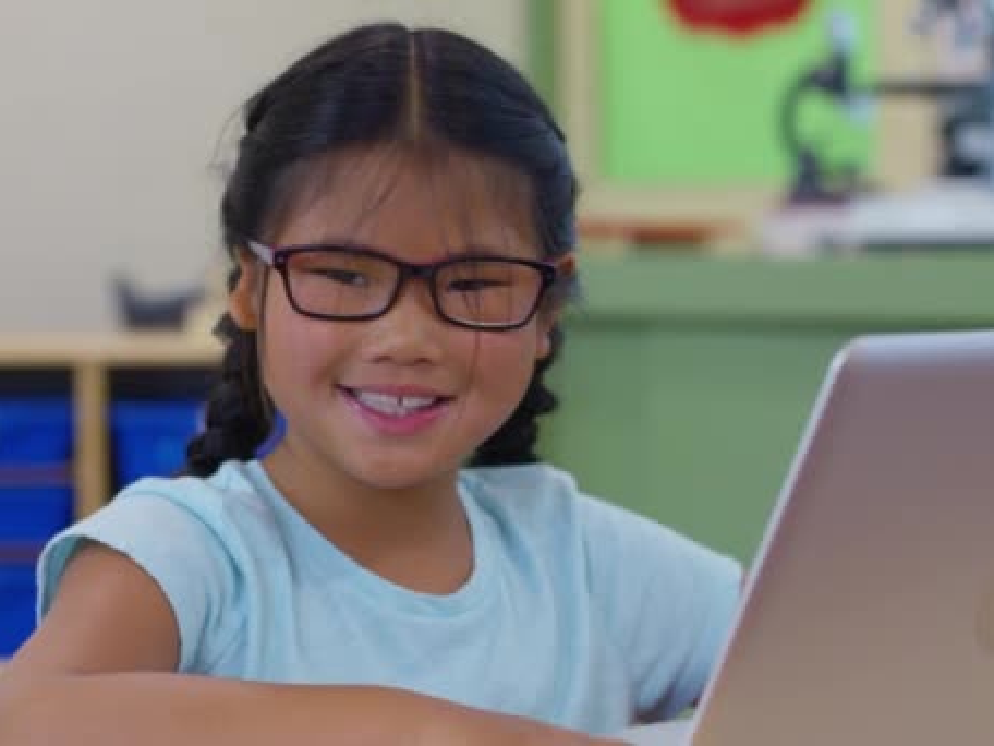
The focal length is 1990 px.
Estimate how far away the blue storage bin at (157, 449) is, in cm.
289.6
